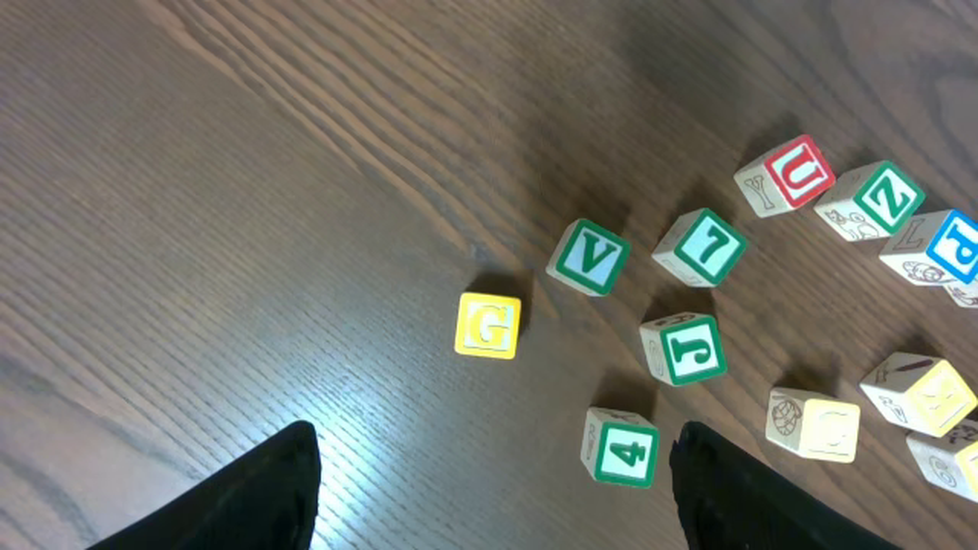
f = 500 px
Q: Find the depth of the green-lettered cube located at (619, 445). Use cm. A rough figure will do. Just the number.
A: 25
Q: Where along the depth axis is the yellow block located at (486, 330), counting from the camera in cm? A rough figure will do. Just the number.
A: 24
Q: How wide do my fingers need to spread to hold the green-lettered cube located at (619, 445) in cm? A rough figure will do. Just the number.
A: 4
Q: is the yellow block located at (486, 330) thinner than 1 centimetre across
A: no
